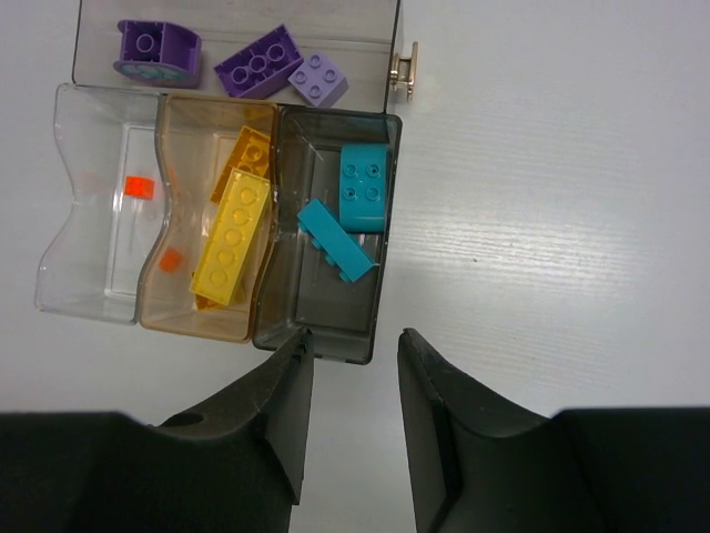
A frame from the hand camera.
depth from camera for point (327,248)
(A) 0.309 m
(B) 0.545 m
A

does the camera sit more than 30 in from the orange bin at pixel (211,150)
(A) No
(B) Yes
A

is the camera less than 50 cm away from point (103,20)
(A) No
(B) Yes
B

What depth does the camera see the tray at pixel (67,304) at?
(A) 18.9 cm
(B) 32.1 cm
B

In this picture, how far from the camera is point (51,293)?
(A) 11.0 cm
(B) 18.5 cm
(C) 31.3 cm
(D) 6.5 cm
C

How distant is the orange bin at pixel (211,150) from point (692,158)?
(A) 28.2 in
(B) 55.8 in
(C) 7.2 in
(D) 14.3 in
D

